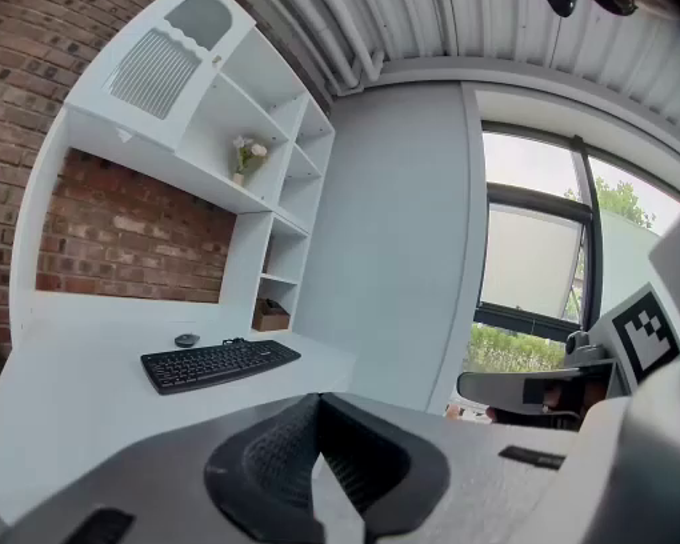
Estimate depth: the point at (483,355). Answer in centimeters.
around 141.0 centimeters
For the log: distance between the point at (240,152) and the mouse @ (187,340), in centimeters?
around 73.8 centimeters
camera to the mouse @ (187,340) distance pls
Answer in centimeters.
around 45.7 centimeters
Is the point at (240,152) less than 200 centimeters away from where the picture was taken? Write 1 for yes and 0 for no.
1
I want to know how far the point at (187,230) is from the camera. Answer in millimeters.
around 705 millimeters
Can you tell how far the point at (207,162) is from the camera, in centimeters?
around 66.5 centimeters
